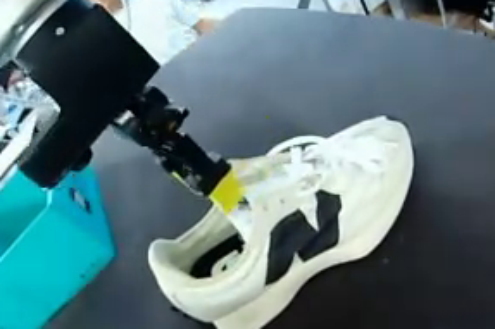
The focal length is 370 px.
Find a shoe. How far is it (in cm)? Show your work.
Location: (325, 197)
Endpoints: (248, 158), (325, 269)
Size in pixels = sqrt((325 - 248)^2 + (269 - 158)^2) = 135 px
True size ≈ 12.3 cm
Depth = focal length * true size / size in pixels = 370 * 12.3 / 135 = 33.7 cm
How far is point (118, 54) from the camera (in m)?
0.20
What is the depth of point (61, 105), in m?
0.19
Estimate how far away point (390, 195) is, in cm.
31.9
